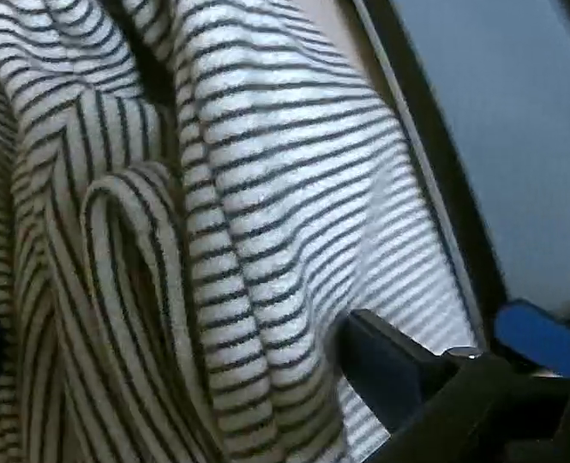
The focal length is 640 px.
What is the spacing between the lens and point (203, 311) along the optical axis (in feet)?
0.33

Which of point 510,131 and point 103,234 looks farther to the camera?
point 510,131

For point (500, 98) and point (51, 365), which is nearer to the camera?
point (51, 365)

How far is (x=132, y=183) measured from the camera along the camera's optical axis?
103 millimetres

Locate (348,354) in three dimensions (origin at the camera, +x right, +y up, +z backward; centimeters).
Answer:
(1.3, -2.4, -12.3)

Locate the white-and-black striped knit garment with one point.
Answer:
[169, 146]

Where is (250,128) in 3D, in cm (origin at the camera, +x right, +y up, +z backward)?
(-0.5, 1.6, -10.0)

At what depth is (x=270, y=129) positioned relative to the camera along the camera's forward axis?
0.341ft

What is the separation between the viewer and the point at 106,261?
105mm

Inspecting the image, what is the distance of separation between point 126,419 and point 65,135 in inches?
2.09

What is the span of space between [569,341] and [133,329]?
175mm

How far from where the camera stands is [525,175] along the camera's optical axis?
298 mm

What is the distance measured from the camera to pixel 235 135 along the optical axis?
0.10 m

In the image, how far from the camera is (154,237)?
10.2 centimetres

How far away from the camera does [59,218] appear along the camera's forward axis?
11.0 cm

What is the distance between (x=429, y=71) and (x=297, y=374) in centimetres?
27.2

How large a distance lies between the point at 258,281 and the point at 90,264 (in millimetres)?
29
